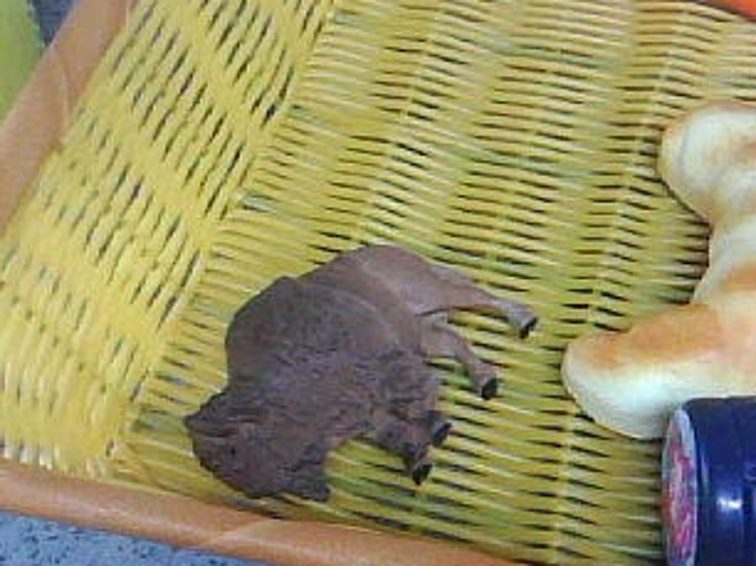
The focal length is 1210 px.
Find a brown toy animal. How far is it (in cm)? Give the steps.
Location: (329, 347)
Opposite edges: (235, 314), (445, 435)
Size in pixels = √((445 − 235)² + (435 − 314)²) = 242 px
Real size ≈ 6.0 cm
Distance = focal length × real size ÷ size in pixels = 1210 × 6.0 ÷ 242 = 30.0 cm
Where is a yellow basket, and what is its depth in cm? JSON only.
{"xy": [292, 75], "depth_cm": 37.3}
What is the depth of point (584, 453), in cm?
30.6
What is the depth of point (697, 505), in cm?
26.3
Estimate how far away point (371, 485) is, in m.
0.30
